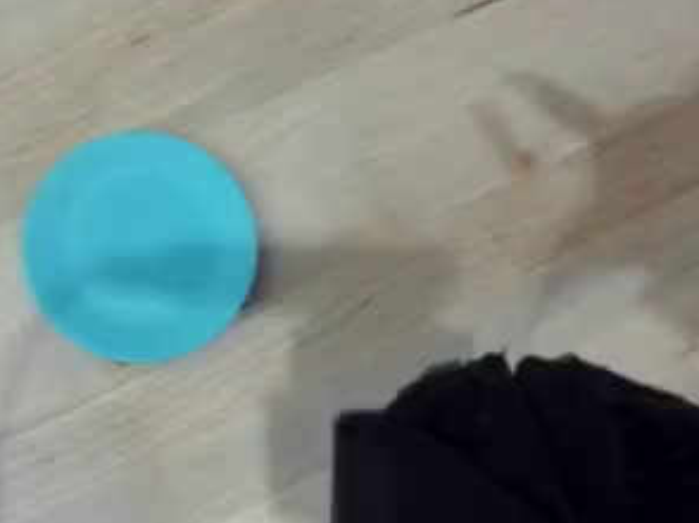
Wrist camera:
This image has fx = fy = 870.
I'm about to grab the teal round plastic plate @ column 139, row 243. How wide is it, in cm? It measures about 11.4 centimeters.
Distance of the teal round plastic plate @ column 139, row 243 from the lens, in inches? It's roughly 16.9 inches from the lens.
